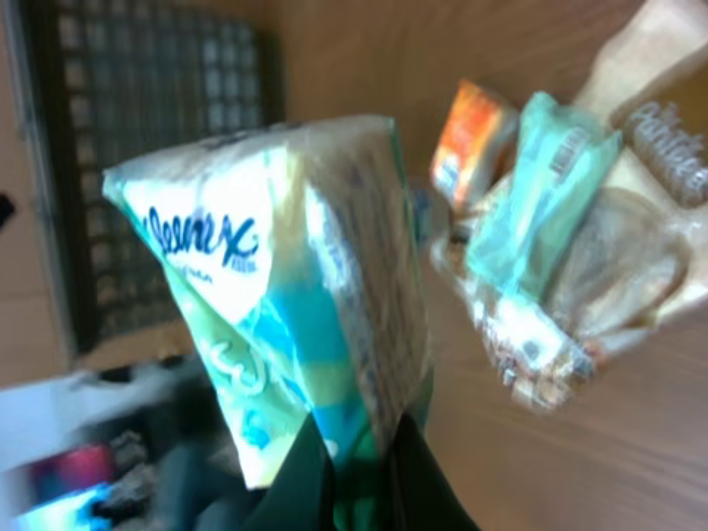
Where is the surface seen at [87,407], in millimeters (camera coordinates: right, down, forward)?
(-1760, 944, 3241)

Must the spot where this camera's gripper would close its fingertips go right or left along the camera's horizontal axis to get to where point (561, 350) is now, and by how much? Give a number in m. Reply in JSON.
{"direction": "right", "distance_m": 0.129}

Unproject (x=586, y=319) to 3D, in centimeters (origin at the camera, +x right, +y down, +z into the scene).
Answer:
(14.3, 3.3, 28.7)

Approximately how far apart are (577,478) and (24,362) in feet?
2.612

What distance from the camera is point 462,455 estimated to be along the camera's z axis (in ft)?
1.395

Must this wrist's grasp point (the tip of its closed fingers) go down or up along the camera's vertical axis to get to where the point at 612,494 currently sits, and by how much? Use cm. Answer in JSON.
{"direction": "down", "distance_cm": 12.1}

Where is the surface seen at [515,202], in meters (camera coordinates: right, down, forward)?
(0.103, -0.040, 0.298)

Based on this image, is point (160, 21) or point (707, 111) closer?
point (707, 111)

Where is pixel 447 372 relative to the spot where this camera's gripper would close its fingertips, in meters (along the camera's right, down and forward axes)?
(0.081, 0.062, 0.333)

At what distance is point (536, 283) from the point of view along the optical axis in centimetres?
29.0

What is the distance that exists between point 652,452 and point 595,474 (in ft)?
0.157

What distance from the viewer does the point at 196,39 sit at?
534mm

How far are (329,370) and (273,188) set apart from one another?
28 mm

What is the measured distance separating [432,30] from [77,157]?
13.98 inches

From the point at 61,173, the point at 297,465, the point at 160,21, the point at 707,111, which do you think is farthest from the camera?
the point at 160,21

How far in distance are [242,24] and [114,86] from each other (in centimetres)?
17.3

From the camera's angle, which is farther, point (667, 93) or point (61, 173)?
point (61, 173)

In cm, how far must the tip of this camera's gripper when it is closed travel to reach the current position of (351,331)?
3.4

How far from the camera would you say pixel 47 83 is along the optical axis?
45.2 centimetres

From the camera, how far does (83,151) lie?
1.562 ft

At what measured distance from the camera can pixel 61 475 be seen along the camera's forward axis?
2300mm

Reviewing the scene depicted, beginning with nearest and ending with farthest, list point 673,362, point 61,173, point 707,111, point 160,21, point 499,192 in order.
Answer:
point 707,111 → point 673,362 → point 499,192 → point 61,173 → point 160,21

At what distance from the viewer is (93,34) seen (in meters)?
0.471

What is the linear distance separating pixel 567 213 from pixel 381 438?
231mm

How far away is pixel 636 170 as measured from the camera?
0.251 m

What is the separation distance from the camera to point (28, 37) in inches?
17.15
